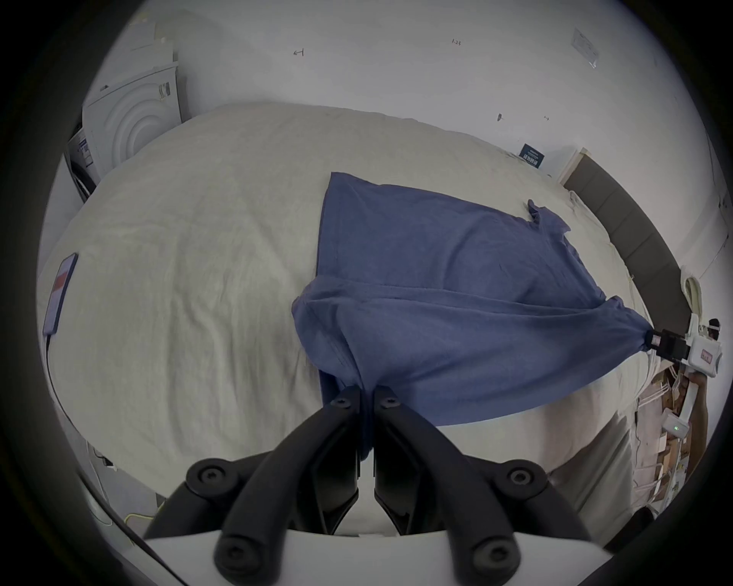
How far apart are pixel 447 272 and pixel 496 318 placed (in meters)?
0.08

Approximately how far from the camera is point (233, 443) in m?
0.12

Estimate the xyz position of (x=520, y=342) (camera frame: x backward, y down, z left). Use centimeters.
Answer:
(-19.2, 5.3, -16.6)

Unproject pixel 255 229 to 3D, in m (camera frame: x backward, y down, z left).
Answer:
(-0.233, -0.079, 0.136)

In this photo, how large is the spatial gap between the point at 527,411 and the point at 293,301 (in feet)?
0.93

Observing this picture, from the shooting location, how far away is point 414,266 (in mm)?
235

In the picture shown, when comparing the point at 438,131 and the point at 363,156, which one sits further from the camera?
the point at 438,131

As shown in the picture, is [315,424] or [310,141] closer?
[315,424]

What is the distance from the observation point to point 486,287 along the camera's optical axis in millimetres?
239

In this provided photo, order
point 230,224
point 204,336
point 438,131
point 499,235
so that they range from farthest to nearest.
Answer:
point 438,131 > point 499,235 > point 230,224 > point 204,336

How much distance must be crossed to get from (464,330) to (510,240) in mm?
233

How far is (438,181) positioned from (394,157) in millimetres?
112

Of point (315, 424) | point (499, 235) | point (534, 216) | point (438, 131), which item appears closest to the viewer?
point (315, 424)

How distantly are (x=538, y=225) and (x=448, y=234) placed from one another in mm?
292

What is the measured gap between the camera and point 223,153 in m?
0.32

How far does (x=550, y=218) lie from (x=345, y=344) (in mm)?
576

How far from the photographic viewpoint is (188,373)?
0.457ft

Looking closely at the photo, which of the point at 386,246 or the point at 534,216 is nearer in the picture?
the point at 386,246

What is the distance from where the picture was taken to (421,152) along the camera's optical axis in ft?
1.53

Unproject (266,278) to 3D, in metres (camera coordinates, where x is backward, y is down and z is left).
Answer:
(-0.203, -0.015, 0.102)

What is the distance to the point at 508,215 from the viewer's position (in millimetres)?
359

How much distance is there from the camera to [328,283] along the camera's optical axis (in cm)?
20.0

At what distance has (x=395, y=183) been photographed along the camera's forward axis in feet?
1.11
